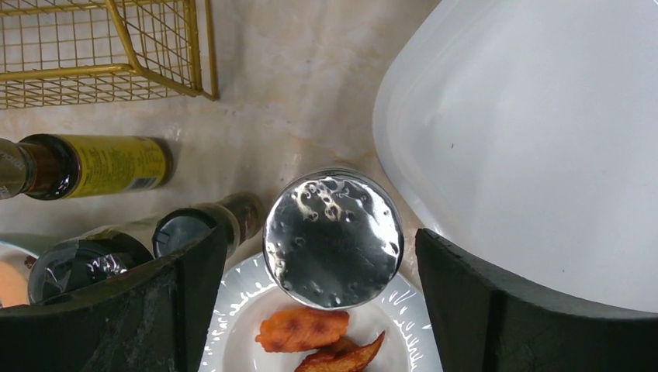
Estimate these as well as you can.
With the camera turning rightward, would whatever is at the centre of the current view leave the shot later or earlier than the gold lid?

later

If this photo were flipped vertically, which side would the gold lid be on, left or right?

left

